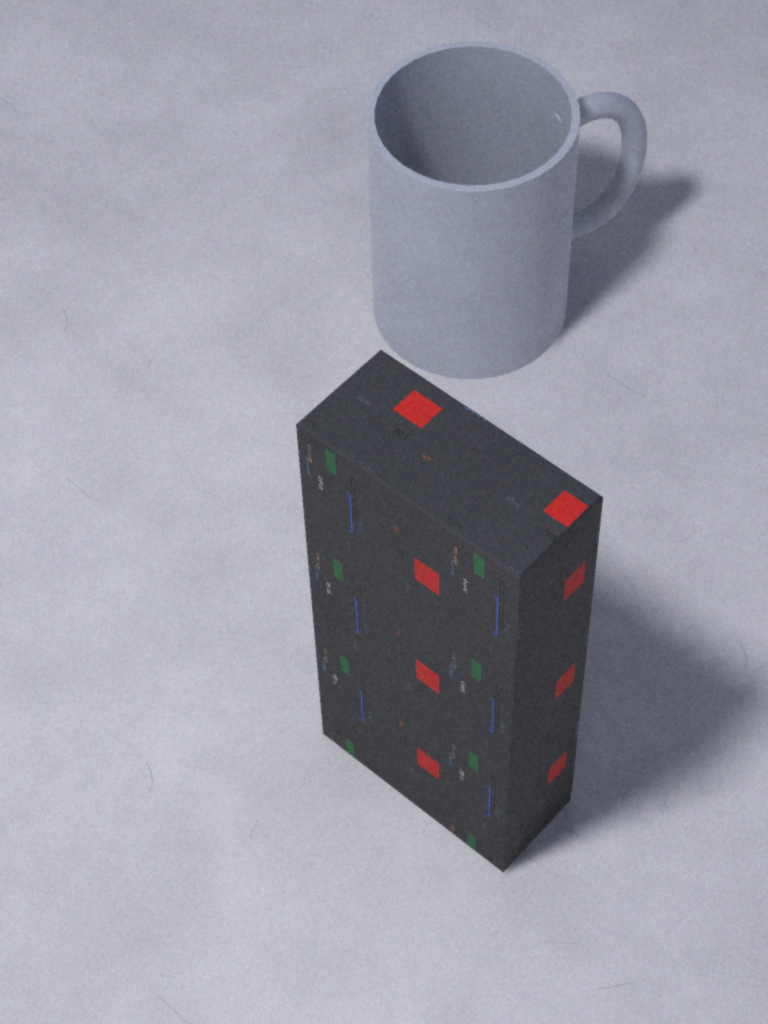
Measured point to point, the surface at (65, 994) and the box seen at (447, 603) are 8 in apart.
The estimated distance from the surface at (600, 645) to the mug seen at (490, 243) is 6 in.
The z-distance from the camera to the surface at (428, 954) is 27 in.
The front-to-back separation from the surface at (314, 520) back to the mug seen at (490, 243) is 5 in.
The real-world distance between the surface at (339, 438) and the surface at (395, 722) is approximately 5 in.
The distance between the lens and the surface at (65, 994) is 27 in.
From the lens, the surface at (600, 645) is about 30 in away.
